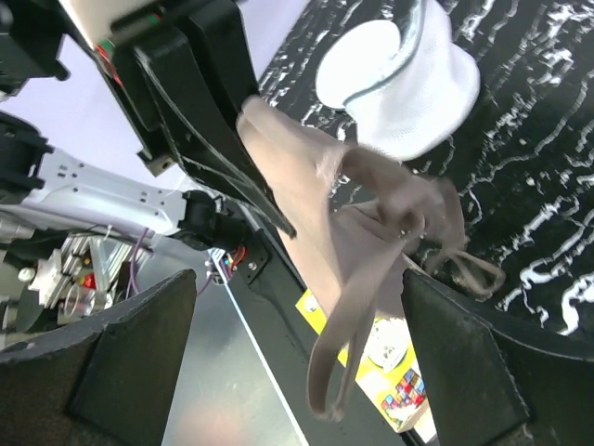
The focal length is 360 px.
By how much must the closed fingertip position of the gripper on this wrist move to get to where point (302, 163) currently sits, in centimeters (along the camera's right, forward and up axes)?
(0.2, 1.3, 4.8)

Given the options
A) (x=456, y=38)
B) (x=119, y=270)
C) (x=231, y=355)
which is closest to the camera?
(x=456, y=38)

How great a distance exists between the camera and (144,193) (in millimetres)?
520

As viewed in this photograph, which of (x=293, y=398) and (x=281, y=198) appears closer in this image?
(x=281, y=198)

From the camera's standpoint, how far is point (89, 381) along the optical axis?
0.07 metres

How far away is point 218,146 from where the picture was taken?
18.3 cm

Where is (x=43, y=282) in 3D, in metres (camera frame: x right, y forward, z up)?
(-0.941, 1.313, -0.201)

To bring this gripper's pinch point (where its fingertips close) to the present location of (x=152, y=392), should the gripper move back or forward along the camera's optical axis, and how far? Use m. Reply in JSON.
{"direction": "back", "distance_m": 0.044}

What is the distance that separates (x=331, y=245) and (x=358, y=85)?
50.0 cm

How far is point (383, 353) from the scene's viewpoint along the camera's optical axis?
394 millimetres

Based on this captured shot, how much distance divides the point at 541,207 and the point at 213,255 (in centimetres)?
56.4

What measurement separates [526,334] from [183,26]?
0.17 m

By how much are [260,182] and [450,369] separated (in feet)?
0.44

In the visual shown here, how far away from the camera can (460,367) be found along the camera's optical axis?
94 mm

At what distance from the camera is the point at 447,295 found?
0.11m

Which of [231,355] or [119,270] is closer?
[231,355]

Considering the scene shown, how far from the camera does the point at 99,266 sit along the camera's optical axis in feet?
3.75

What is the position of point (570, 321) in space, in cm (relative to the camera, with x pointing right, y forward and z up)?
(24.9, 33.2, -8.8)

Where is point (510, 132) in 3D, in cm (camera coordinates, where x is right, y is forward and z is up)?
(24.0, 41.2, 10.8)

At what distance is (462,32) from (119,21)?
48.1cm

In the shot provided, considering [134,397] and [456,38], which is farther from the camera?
[456,38]

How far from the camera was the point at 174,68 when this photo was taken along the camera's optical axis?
0.16 m

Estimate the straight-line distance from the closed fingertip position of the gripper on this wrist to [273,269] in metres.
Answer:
0.47

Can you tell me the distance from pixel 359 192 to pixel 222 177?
1.141ft

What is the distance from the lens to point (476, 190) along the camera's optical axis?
0.42 meters

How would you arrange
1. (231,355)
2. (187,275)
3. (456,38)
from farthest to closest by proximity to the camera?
(231,355) → (456,38) → (187,275)

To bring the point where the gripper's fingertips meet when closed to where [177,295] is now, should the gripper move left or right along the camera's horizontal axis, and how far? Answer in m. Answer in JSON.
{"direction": "left", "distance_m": 0.041}
